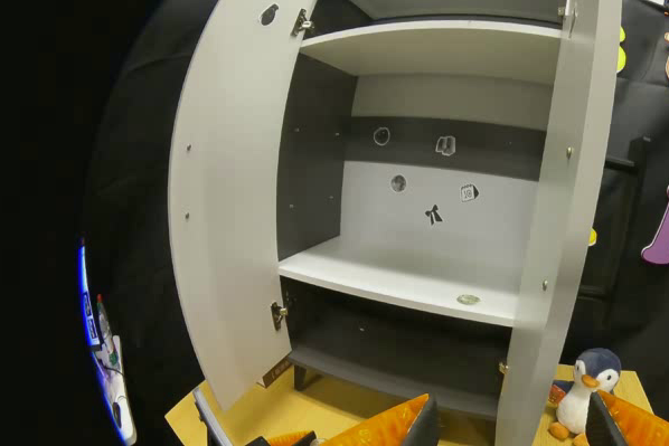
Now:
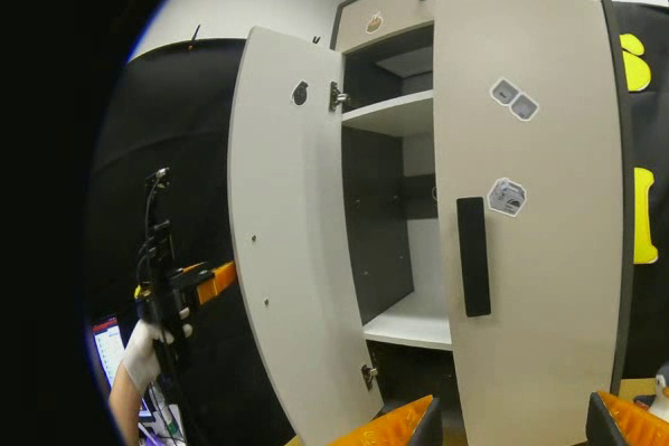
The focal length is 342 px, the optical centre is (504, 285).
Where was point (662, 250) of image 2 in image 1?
[602, 236]
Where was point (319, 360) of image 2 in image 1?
[235, 293]
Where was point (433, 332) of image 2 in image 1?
[343, 277]
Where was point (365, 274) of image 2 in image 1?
[290, 207]
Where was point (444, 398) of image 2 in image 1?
[346, 351]
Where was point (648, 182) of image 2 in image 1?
hidden
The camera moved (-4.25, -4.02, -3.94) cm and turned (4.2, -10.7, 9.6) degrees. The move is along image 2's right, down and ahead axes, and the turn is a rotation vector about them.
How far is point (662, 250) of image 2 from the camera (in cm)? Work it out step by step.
In image 1: (602, 236)
Lens distortion: too large to triangulate
Depth by eye ~ 91.5 cm
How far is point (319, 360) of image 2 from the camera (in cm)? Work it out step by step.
In image 1: (235, 293)
Lens distortion: too large to triangulate
Depth by eye ~ 54.0 cm
